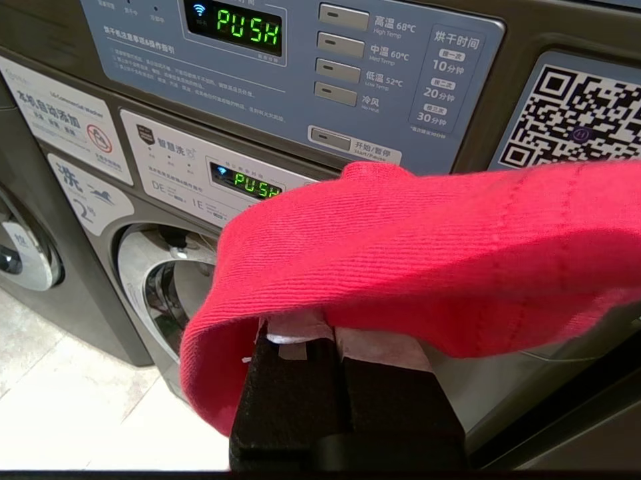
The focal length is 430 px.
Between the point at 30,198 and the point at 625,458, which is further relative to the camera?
the point at 30,198

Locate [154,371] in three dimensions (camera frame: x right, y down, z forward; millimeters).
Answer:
(-476, 376, 1201)

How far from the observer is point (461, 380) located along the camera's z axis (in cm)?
47.7

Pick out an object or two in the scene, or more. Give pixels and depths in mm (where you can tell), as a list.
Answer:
- red garment [456,253]
- control panel [282,67]: 268 mm

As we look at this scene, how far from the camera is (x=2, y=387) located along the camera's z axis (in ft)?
3.74

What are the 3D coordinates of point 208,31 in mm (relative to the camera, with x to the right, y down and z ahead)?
(-72, -133, 271)

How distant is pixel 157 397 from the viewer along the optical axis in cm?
115.6

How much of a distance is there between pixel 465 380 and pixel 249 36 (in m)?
0.40

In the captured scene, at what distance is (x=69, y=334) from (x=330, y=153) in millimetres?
1268

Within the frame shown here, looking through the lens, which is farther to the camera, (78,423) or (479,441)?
(78,423)

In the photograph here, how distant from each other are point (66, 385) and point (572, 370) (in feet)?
4.05

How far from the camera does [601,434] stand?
0.43 meters

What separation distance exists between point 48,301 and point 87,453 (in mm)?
404

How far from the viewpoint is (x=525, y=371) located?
415mm

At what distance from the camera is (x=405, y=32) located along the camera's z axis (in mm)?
228

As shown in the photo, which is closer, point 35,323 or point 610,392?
point 610,392

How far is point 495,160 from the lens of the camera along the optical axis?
26.5 cm

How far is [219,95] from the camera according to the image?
1.000 feet
